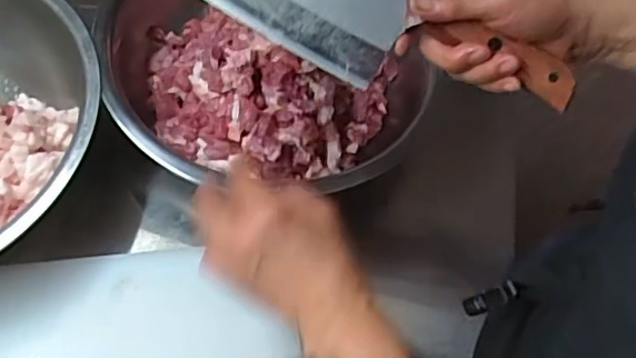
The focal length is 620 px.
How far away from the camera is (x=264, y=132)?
1.812 feet

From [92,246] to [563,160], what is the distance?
0.523m

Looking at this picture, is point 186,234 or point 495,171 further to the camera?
point 495,171

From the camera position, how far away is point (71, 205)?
0.676 meters

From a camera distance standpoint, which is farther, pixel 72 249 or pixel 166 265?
pixel 72 249

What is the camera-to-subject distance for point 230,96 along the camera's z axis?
1.852 feet

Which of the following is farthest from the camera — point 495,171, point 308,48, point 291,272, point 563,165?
point 495,171

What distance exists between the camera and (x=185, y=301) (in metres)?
0.551

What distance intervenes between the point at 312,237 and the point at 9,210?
0.291 metres

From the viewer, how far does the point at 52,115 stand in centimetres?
59.4

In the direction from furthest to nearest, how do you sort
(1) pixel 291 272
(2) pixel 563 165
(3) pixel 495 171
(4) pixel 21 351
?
1. (3) pixel 495 171
2. (2) pixel 563 165
3. (4) pixel 21 351
4. (1) pixel 291 272

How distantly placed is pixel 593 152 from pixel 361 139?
0.249 m

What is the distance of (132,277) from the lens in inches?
21.68

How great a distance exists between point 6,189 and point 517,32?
0.423 metres

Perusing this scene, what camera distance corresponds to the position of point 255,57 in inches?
22.32

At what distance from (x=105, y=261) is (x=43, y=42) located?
24.7 cm

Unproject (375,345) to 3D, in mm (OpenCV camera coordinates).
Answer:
(31, 95, 376)

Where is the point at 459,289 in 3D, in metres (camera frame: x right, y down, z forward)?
(0.177, 0.140, 0.846)

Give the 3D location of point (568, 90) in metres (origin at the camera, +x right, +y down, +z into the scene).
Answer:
(0.167, -0.062, 0.442)

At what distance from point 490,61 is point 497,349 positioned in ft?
0.613

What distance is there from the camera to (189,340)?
1.770 feet

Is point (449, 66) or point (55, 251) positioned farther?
point (55, 251)

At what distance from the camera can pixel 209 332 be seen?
1.784 feet
